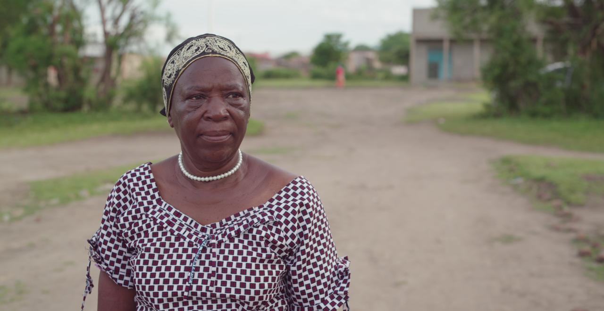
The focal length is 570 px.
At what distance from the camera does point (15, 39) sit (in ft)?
58.7

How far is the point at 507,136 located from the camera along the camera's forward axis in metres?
12.9

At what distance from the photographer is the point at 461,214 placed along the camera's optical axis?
6.68 meters

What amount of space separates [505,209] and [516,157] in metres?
3.24

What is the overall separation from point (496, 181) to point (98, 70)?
18291 mm

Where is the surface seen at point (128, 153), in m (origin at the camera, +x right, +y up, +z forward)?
(-3.46, 0.04, 11.47)

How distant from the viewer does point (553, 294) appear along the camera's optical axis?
438cm

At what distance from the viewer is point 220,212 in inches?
73.5

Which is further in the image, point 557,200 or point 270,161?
point 270,161

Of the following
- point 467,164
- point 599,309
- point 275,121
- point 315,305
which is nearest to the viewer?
point 315,305

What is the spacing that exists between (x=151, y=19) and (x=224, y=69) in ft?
61.6

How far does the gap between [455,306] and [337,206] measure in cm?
295

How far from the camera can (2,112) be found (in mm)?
18391

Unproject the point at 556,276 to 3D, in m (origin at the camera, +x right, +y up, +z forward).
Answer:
(2.08, -1.00, 4.71)

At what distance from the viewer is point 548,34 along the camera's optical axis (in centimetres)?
1783

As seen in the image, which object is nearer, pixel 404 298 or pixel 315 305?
pixel 315 305

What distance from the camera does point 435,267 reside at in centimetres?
500

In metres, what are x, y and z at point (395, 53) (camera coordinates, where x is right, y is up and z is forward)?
(7.26, 7.96, 44.78)

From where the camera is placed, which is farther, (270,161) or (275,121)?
(275,121)

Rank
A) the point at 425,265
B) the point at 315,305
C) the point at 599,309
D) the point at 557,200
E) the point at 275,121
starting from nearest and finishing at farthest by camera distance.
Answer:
1. the point at 315,305
2. the point at 599,309
3. the point at 425,265
4. the point at 557,200
5. the point at 275,121

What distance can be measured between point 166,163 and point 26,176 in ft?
25.9

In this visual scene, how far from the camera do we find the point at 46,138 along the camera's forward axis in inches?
519

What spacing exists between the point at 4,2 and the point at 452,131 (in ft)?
45.9
